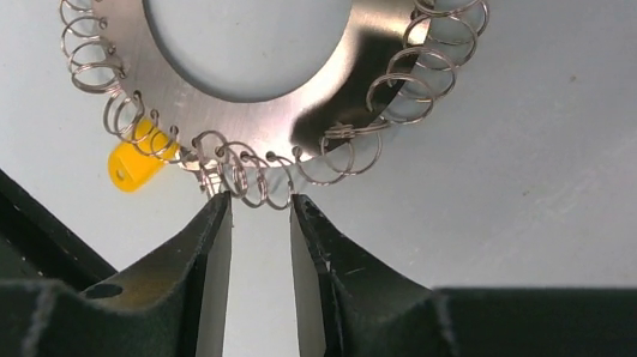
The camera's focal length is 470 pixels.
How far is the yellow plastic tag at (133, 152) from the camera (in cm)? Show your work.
True span ≈ 2.2 cm
Edge pixels: (121, 141), (154, 172)
Span in the image = √((154 - 121)² + (172 - 141)²) = 45 px
Distance from the camera = focal length · true span / span in the image = 470 · 2.2 / 45 = 23.0 cm
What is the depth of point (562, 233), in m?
0.161
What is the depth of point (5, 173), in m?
0.273
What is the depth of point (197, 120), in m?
0.203
